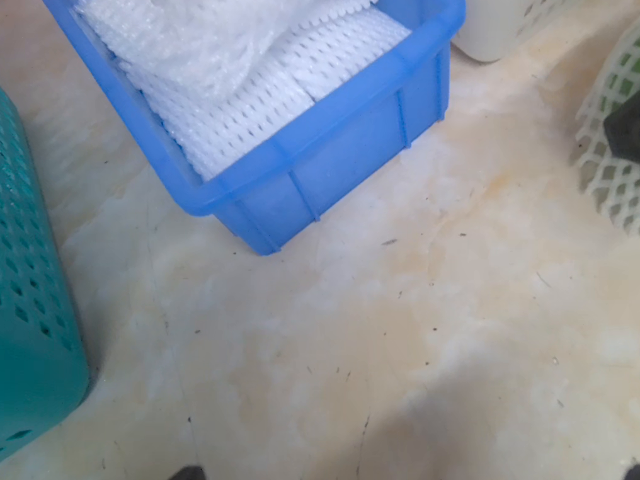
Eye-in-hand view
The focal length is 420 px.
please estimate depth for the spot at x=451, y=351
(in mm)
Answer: Roughly 165 mm from the viewpoint.
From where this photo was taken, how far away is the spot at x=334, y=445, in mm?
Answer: That's 165 mm.
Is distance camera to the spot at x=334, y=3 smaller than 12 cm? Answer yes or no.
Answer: No.
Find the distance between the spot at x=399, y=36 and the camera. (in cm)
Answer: 19.6 cm or so.
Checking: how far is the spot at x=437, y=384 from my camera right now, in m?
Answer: I'd estimate 0.162 m.
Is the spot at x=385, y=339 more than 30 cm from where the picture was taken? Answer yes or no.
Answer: No.
